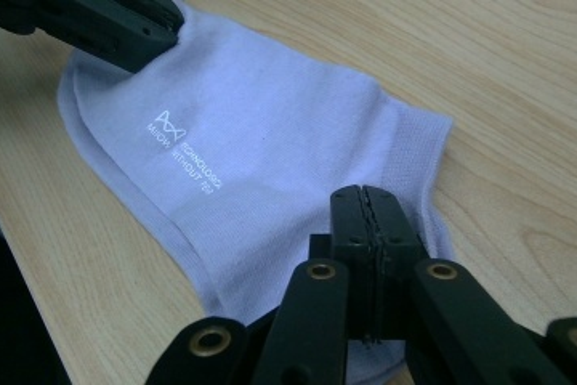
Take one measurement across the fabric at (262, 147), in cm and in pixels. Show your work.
Actual size ≈ 11.1 cm
Endpoints: (116, 195), (401, 102)
Size in pixels = sqrt((401 - 116)^2 + (195 - 102)^2) = 300 px
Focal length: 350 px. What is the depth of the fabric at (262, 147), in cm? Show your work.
Depth = focal length * actual size / size in pixels = 350 * 11.1 / 300 = 12.9 cm
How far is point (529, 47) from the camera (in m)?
0.141
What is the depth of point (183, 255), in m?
0.108
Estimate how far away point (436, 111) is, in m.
0.133
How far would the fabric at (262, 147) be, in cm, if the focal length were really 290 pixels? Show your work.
Depth = focal length * actual size / size in pixels = 290 * 11.1 / 300 = 10.7 cm
